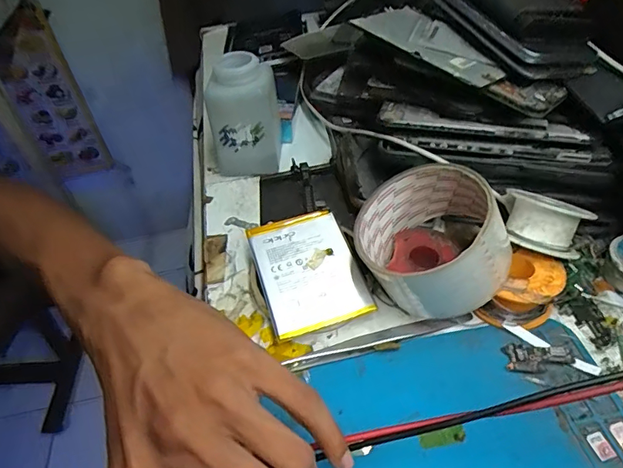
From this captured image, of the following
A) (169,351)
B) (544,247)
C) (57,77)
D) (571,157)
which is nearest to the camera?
(169,351)

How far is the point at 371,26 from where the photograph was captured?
35.5 centimetres

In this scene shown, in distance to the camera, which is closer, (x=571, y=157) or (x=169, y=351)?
(x=169, y=351)

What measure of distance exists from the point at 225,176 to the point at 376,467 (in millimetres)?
270

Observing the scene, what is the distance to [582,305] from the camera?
28.3 centimetres

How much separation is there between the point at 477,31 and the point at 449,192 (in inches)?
5.18

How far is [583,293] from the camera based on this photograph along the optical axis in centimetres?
28.6

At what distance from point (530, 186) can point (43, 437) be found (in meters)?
1.329

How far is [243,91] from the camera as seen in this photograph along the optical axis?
35.2cm

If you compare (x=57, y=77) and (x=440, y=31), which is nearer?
(x=440, y=31)

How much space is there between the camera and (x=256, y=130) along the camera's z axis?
1.195 ft

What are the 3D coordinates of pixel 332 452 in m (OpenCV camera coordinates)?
(0.009, 0.096, 0.197)

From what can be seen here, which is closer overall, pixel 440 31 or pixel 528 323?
pixel 528 323

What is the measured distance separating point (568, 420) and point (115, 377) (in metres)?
0.226

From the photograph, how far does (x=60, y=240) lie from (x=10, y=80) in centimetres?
133.3

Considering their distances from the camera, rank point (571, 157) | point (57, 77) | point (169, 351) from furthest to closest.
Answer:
point (57, 77), point (571, 157), point (169, 351)

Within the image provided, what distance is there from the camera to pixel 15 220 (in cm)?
31.2

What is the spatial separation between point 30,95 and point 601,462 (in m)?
1.575

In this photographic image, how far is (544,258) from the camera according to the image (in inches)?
10.93

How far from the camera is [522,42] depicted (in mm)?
305

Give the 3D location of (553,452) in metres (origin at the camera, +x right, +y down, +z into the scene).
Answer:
(0.122, 0.110, 0.227)

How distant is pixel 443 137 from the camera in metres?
0.325

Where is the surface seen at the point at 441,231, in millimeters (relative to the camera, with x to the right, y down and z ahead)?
(89, -1, 309)
